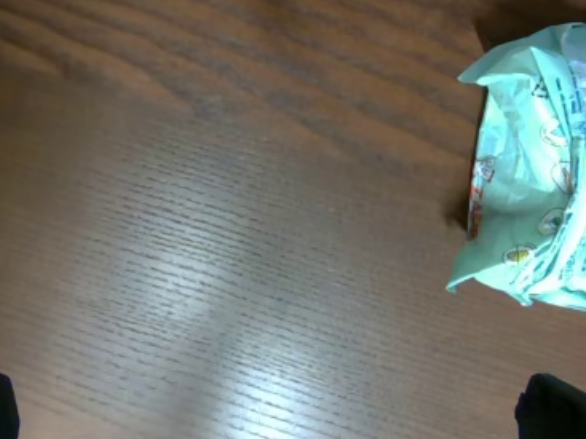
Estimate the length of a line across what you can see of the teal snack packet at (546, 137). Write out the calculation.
Actual size ≈ 11.2 cm
Opposite edges: (524, 304), (561, 25)
Size in the image = √((561 − 524)² + (304 − 25)²) = 281 px
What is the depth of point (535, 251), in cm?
19.9
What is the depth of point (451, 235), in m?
0.24
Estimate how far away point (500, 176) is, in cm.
21.6
